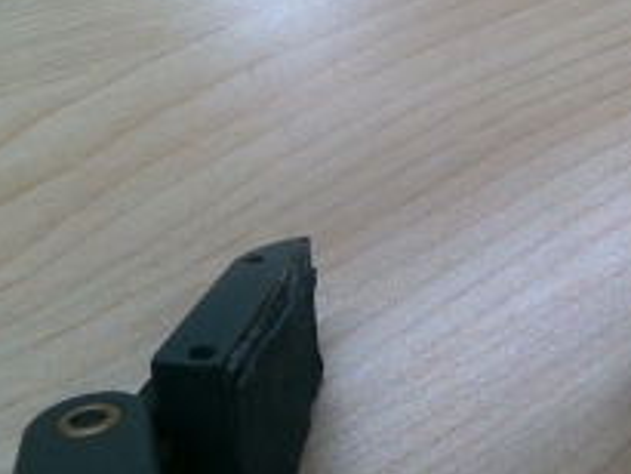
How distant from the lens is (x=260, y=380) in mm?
70

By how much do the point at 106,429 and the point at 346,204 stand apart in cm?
6.7

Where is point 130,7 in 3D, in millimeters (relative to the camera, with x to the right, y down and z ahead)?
(-38, -49, 156)

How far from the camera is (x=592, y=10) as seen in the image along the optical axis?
144mm

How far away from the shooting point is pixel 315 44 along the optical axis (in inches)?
5.71

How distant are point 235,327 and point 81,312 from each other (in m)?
0.055

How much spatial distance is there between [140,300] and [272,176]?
32mm

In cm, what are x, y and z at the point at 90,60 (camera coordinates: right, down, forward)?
(-4.4, -3.6, 14.8)

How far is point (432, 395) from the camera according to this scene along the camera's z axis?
10.2cm

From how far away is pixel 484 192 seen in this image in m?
0.121

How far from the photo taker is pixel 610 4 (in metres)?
0.144

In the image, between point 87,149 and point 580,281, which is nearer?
point 580,281

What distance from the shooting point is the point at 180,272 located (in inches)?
4.68

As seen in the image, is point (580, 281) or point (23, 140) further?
point (23, 140)

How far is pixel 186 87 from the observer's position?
0.465 ft

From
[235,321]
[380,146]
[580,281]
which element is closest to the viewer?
[235,321]

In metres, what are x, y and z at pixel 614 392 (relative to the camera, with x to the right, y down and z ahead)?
(0.047, 0.025, 0.098)

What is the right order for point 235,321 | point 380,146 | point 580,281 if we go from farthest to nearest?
point 380,146 → point 580,281 → point 235,321

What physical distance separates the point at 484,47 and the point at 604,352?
7.2cm

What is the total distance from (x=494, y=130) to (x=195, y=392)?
85 millimetres

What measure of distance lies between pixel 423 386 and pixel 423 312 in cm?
1.3

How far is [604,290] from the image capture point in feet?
0.353

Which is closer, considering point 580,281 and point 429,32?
point 580,281
